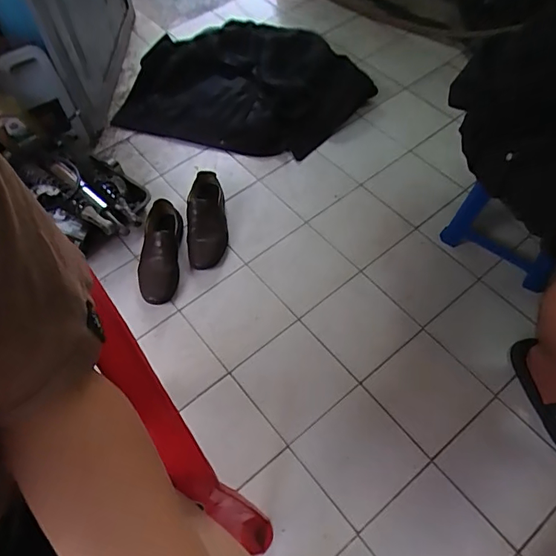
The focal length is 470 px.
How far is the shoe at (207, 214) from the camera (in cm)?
120.0
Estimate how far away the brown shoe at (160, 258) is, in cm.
114.7
